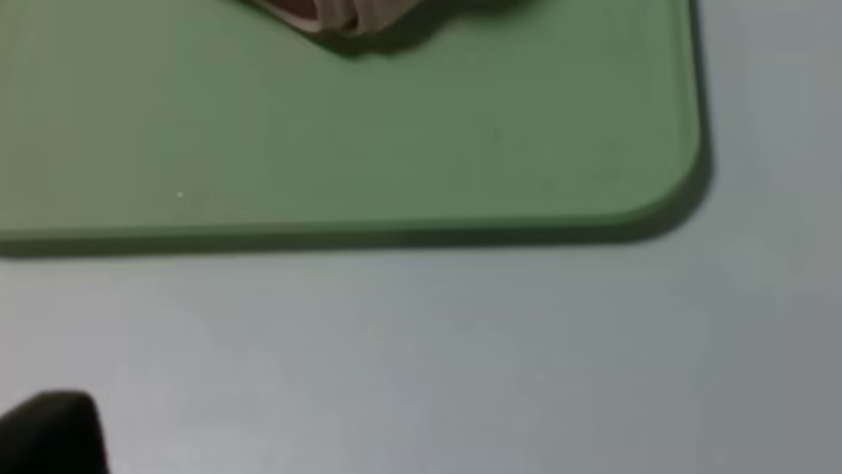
the tray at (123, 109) side-to-side offset from the jaws: left: 14.9 centimeters
end effector to the tray axial: 28.1 centimeters
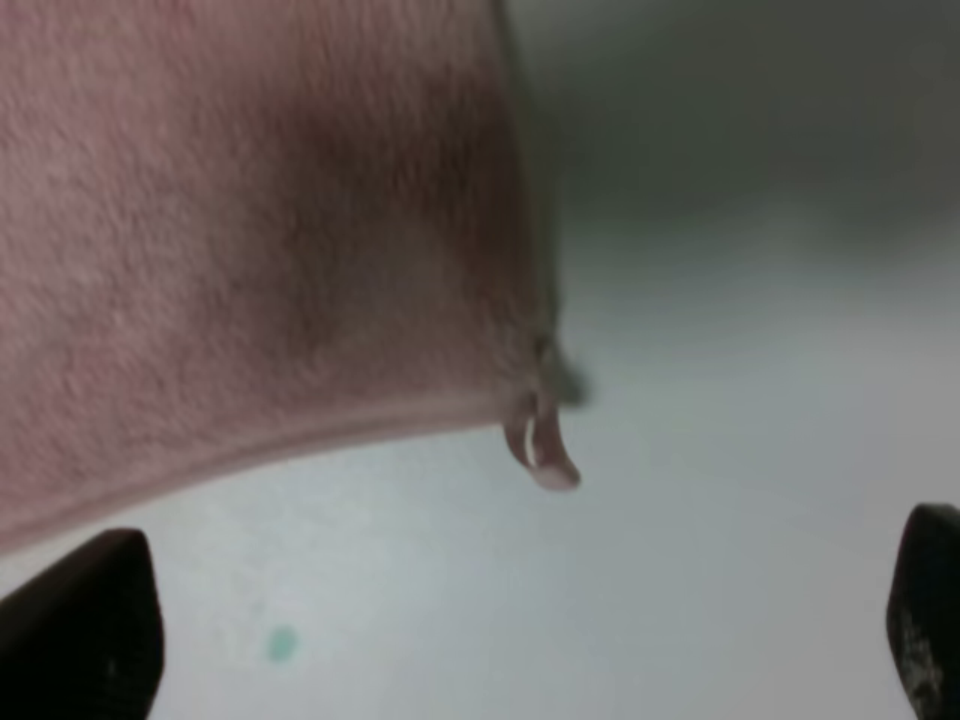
the fuzzy pink terry towel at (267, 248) side-to-side offset from the jaws: left: 4.5 centimeters
end effector to the fuzzy pink terry towel axial: 6.8 centimeters
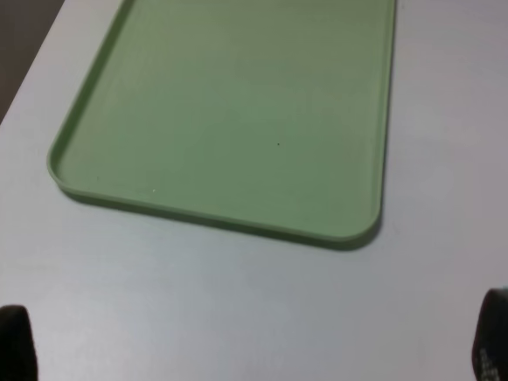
the tray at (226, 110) side-to-side offset from the jaws: left: 0.8 centimeters
end effector to the tray axial: 33.9 centimeters
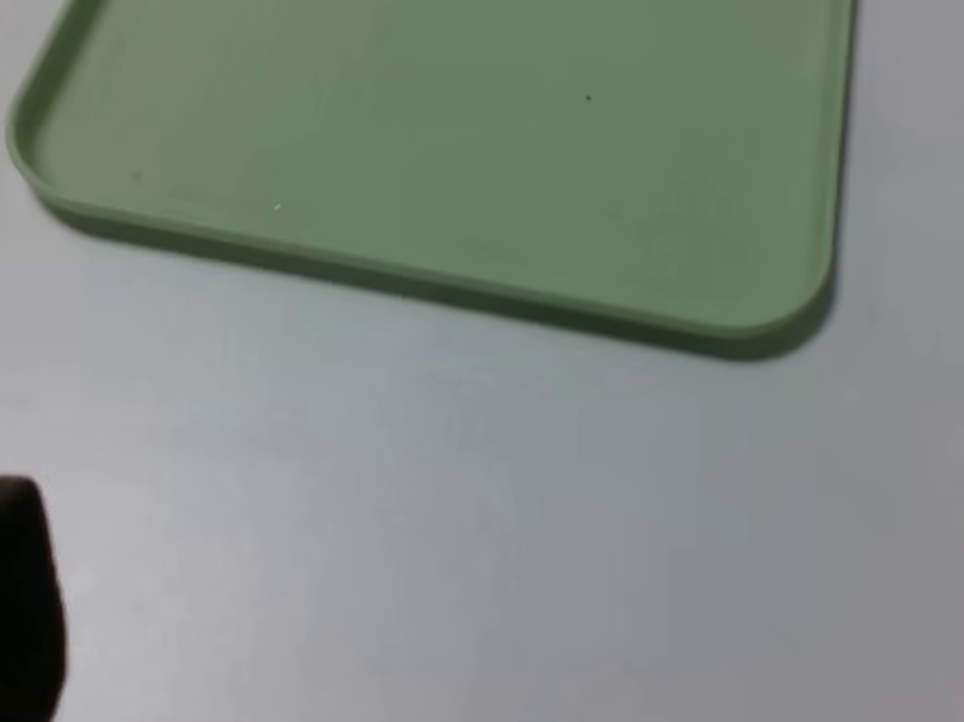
the tray at (460, 3) side-to-side offset from the jaws: left: 3.2 centimeters
end effector to the tray at (460, 3) axial: 34.2 centimeters
